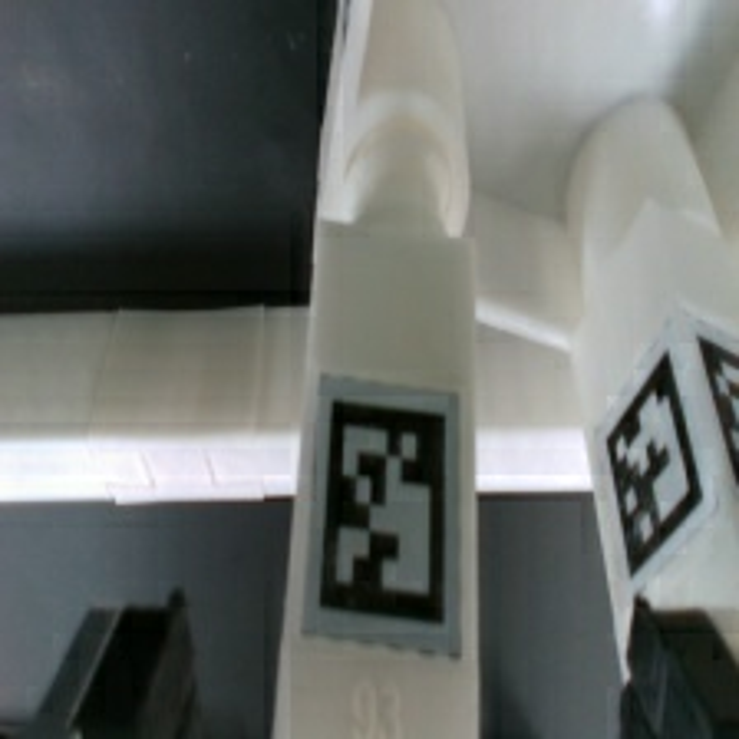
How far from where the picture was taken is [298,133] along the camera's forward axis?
14.5 cm

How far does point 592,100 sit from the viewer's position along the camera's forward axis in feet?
0.455

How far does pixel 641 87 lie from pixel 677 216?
0.104 feet

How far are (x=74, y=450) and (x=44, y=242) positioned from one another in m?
0.038

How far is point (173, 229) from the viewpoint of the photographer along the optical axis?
0.160 meters

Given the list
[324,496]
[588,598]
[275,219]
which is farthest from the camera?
[588,598]

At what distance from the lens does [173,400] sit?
0.517 ft

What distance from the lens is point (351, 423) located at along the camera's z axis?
0.282 ft

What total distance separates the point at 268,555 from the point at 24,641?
0.155 m

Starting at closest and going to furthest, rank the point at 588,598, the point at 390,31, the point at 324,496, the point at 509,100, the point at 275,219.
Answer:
1. the point at 324,496
2. the point at 390,31
3. the point at 509,100
4. the point at 275,219
5. the point at 588,598

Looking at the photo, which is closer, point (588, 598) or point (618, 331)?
point (618, 331)

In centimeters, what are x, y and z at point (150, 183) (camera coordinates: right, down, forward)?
(-6.5, -3.0, 15.2)

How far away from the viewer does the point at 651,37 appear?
131 millimetres

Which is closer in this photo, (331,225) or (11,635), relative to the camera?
(331,225)

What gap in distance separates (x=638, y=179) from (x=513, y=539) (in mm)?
140

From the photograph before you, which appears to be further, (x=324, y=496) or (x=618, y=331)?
(x=618, y=331)

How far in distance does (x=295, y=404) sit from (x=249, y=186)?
0.039 metres

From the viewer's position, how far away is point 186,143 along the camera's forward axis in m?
0.146

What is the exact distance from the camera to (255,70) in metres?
0.136

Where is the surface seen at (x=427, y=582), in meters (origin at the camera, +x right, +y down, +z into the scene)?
(0.008, 0.019, 0.080)

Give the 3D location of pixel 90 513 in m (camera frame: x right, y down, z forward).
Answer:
(-0.125, 0.037, 0.231)

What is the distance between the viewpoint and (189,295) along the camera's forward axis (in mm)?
171

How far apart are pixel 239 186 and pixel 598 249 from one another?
0.323 ft
